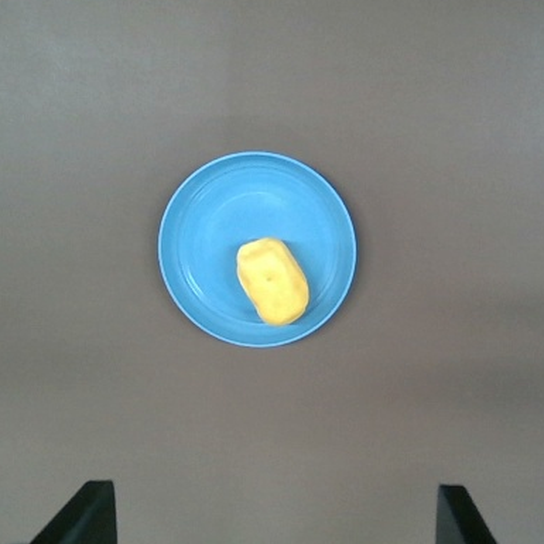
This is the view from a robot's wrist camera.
**To grab the yellow potato at (272, 277), do I steer left or right?**
Relative to the end effector, the yellow potato at (272, 277) falls on the left.

**What lateral offset separates the blue plate at (246, 197) from the gripper's fingertips?**
The left/right displacement of the blue plate at (246, 197) relative to the tool tip is 5.7 centimetres left.

**How far should I advance the hand so its fingertips are level with the yellow potato at (272, 277)?**
Along the tool axis, the yellow potato at (272, 277) sits beyond the tool tip by 37.2 centimetres.

**From the fingertips, how far forward (along the gripper axis) is the blue plate at (246, 197)?**
Depth-wise, along the approach, the blue plate at (246, 197) lies in front of the fingers by 40.8 centimetres.

**To line the tool tip up with the yellow potato at (272, 277), do you move up or down in the image?**
To aim directly at the yellow potato at (272, 277), the end effector must shift, in its own camera frame, up.

**Self-check: in my camera frame, up or down to aim at the blue plate at (246, 197)?**
For the fingers to point right at the blue plate at (246, 197), the wrist-cam view says move up.

